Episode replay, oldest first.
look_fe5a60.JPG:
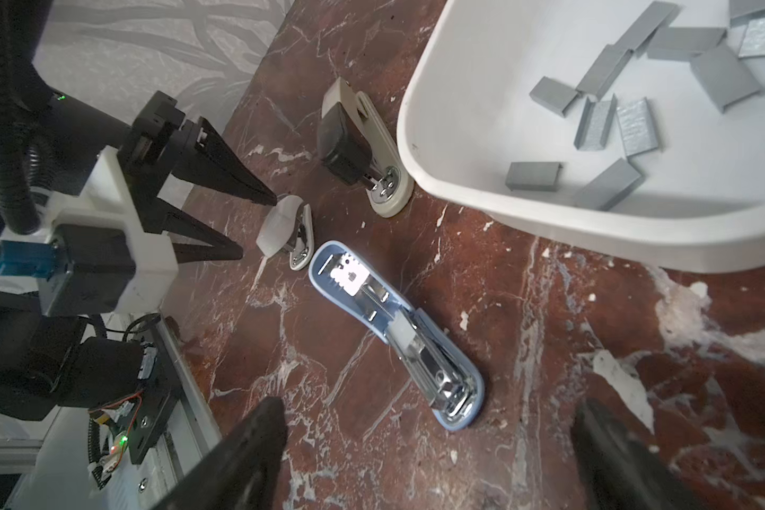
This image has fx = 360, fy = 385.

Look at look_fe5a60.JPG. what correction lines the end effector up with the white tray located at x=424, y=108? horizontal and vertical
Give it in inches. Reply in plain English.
Getting the TCP in line with the white tray located at x=424, y=108 takes 0.1 inches to the right and 1.9 inches up.

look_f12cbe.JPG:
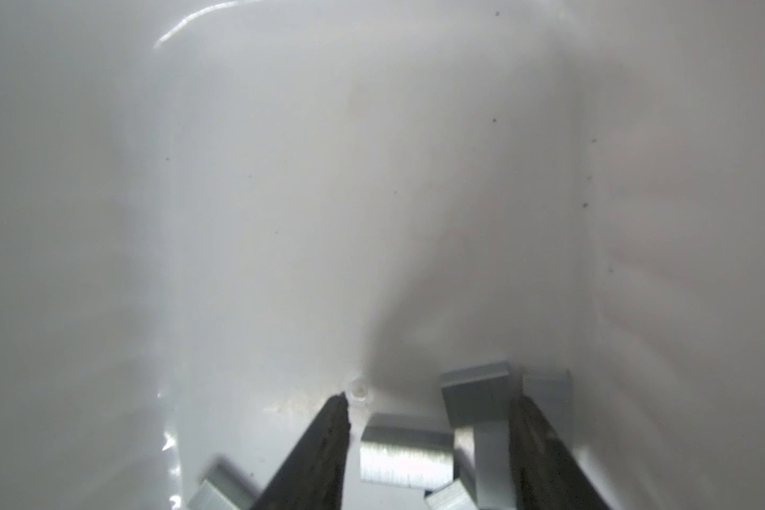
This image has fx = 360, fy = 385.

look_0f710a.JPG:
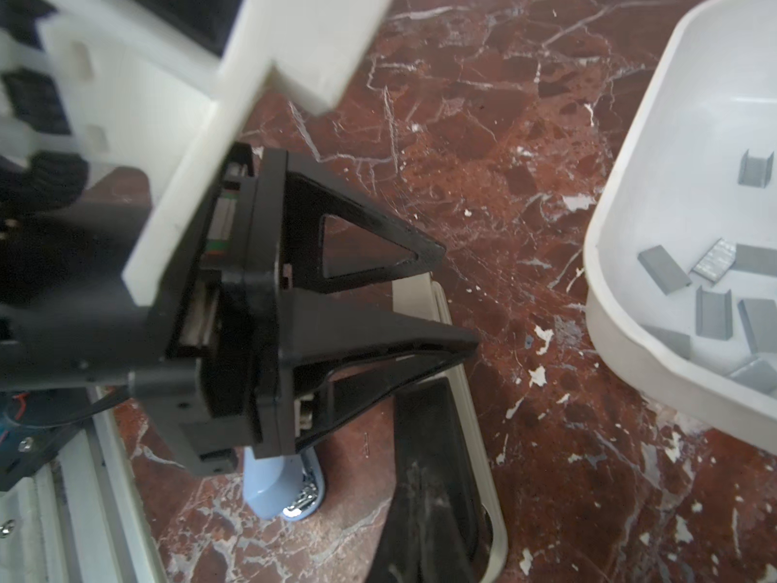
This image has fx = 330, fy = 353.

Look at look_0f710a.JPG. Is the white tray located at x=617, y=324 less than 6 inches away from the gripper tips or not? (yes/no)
yes

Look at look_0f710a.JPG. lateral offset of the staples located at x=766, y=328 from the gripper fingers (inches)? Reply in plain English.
The lateral move that lines the hand up with the staples located at x=766, y=328 is 6.9 inches to the right.

